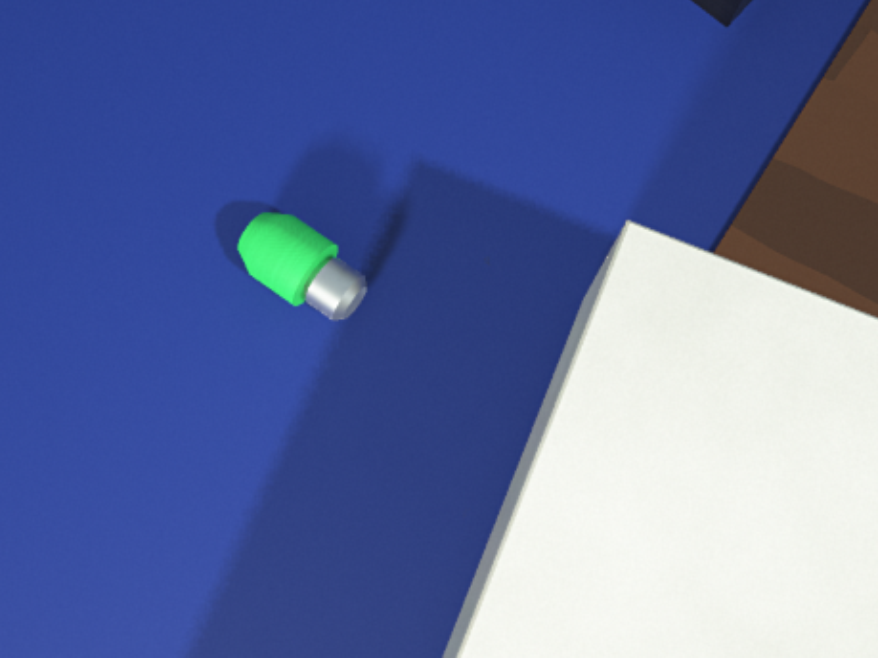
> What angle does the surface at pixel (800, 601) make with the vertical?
90°
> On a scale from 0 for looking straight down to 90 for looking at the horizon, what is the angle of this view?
13°
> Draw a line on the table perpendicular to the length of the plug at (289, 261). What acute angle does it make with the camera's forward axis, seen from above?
35°
